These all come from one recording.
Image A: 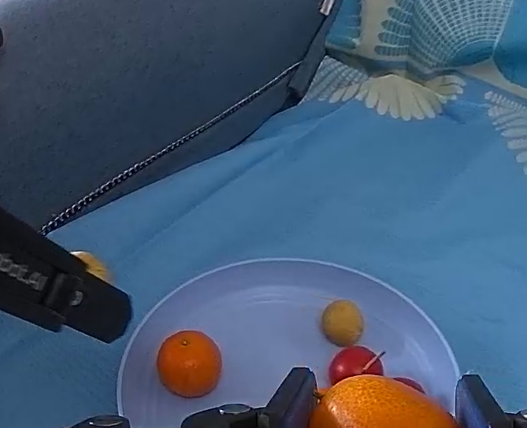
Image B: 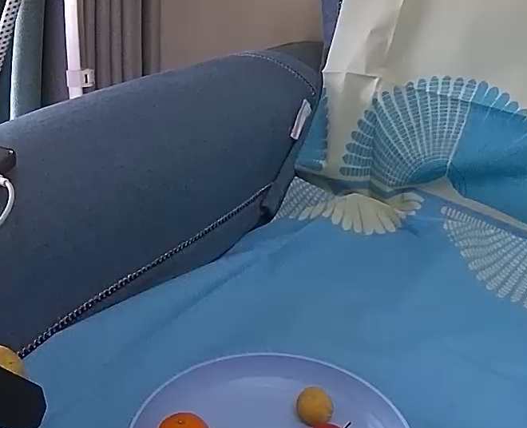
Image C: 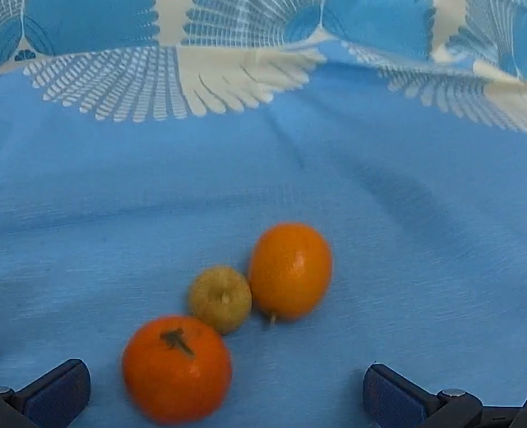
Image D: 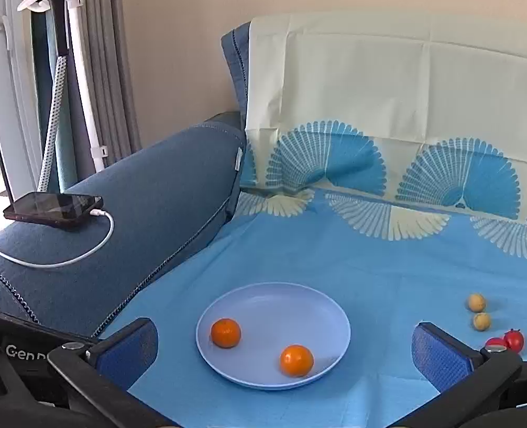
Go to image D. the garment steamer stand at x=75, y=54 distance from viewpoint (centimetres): 82.8
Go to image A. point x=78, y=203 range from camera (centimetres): 43.2
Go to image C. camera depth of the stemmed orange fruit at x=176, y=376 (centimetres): 11.8
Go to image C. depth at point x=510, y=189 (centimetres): 25.0
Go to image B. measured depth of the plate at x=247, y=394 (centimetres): 43.2
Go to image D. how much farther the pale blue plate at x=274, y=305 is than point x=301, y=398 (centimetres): 14.2
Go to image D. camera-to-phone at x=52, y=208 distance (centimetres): 49.2
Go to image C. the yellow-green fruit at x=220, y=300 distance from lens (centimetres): 15.3
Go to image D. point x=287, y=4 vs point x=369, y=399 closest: point x=369, y=399
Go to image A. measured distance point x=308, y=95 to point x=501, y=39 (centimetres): 22.1
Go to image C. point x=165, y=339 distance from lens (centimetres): 12.5
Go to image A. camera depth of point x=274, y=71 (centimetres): 59.5
